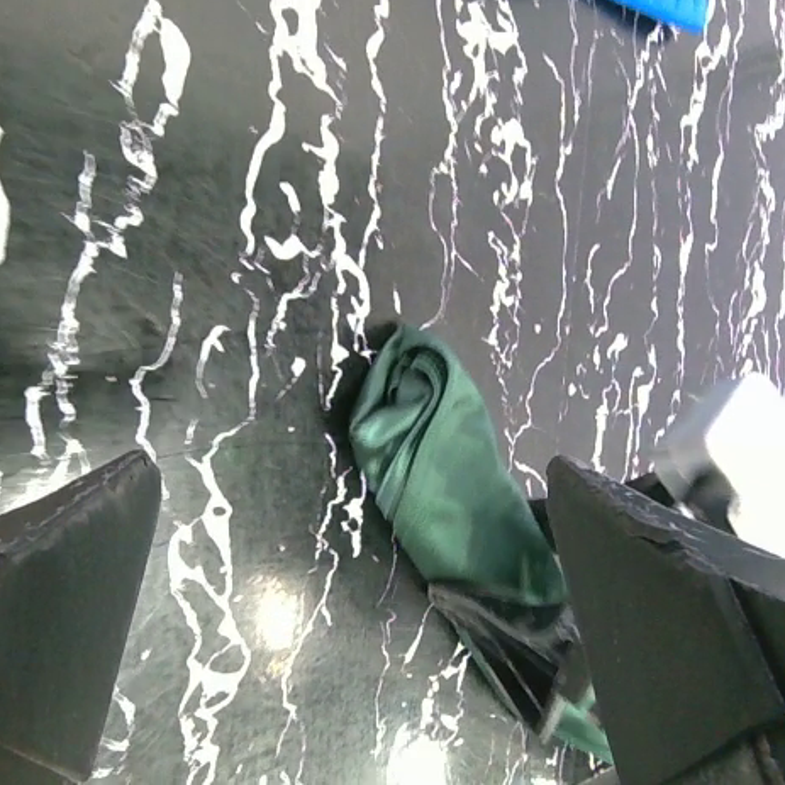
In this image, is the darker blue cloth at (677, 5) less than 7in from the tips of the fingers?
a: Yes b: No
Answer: b
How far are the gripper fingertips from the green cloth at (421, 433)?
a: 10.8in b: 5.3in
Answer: b
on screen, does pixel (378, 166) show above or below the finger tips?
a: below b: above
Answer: b
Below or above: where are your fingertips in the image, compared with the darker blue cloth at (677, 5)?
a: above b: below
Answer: b
